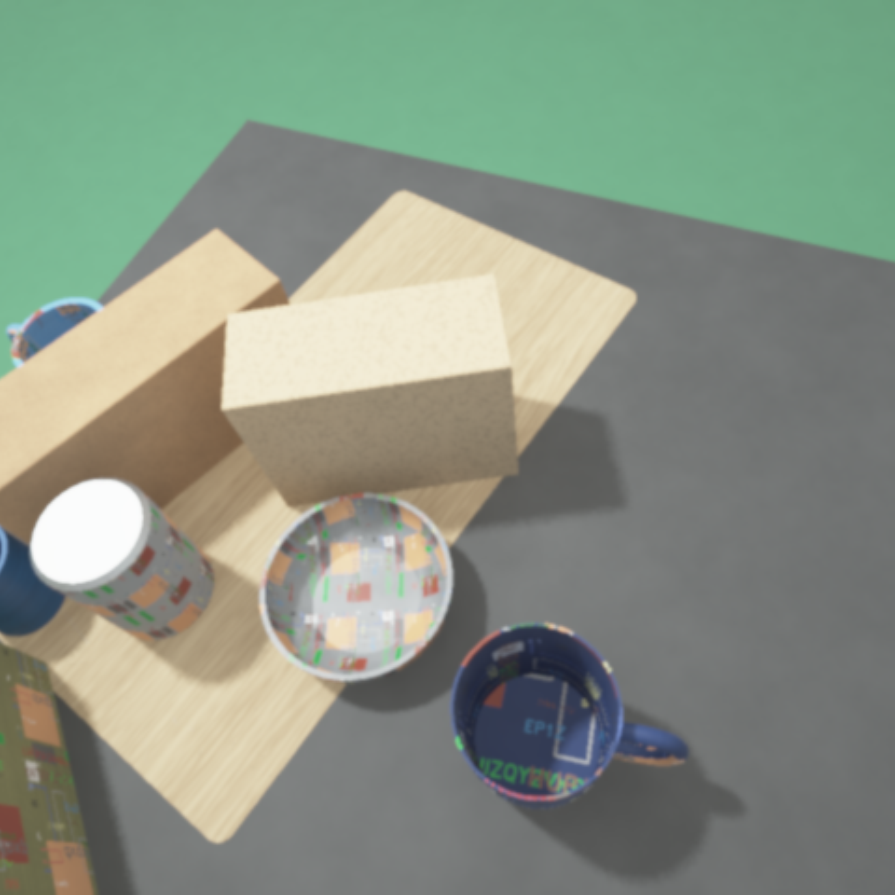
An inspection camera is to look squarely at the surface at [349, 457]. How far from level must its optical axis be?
0 degrees
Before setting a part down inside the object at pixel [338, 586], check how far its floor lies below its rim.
3.6 centimetres
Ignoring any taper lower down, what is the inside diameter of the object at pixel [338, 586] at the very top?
12.1 centimetres
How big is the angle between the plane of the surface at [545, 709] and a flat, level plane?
0 degrees
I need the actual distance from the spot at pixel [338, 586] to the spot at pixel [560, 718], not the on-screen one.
17.4 centimetres
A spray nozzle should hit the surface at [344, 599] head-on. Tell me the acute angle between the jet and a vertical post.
0 degrees
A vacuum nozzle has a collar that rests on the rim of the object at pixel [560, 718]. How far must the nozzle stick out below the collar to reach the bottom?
9.5 centimetres
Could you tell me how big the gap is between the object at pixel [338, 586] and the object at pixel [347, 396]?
1.7 centimetres
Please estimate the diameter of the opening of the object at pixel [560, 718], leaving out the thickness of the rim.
8.5 centimetres
